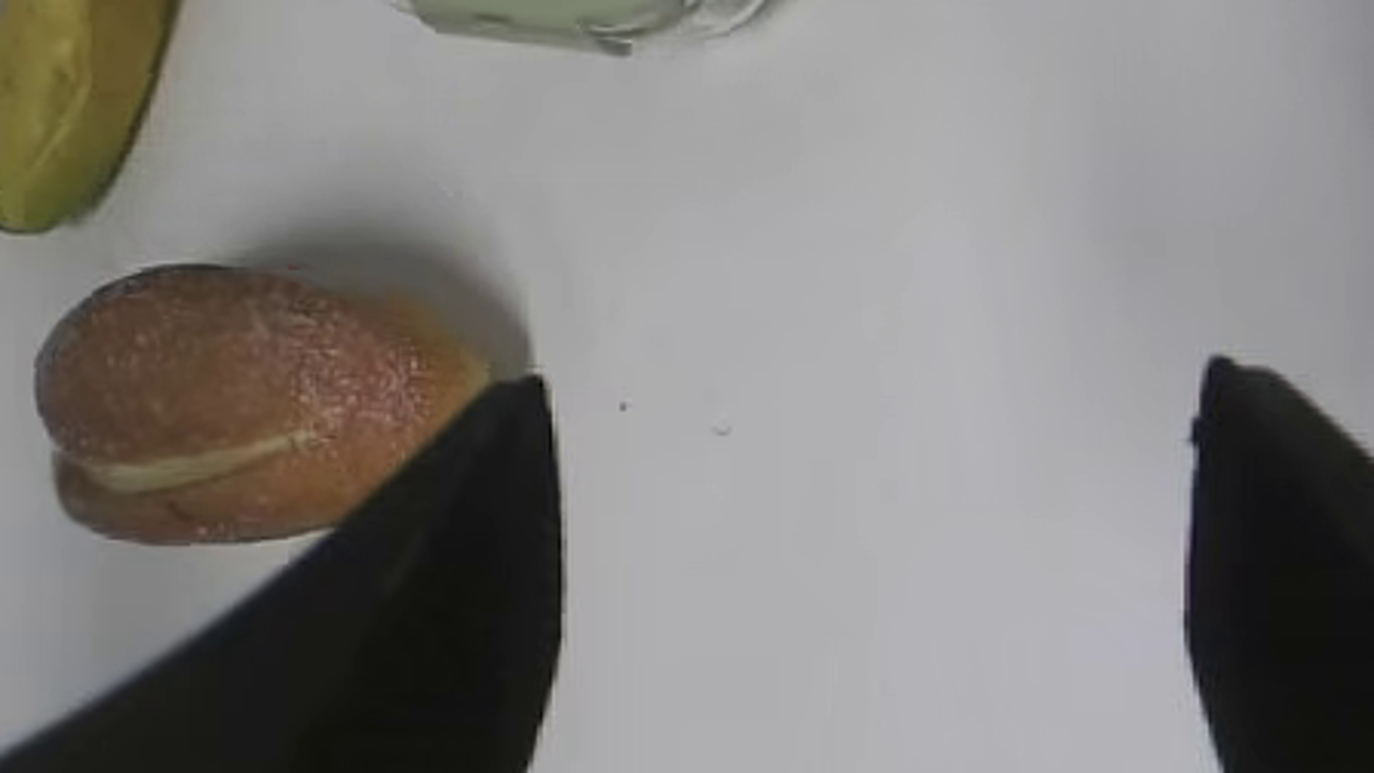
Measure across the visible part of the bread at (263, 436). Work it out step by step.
True size ~ 5.9 cm
Opposite edges: (263, 271), (263, 541)
Apparent size = 541 - 271 = 270 px
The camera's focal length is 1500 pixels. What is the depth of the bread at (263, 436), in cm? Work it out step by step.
Depth = focal length * true size / apparent size = 1500 * 5.9 / 270 = 32.8 cm
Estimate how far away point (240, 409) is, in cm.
32.0
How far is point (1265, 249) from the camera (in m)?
0.30
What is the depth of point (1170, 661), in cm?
29.1
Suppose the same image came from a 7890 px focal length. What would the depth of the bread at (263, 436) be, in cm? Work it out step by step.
Depth = focal length * true size / apparent size = 7890 * 5.9 / 270 = 172.4 cm
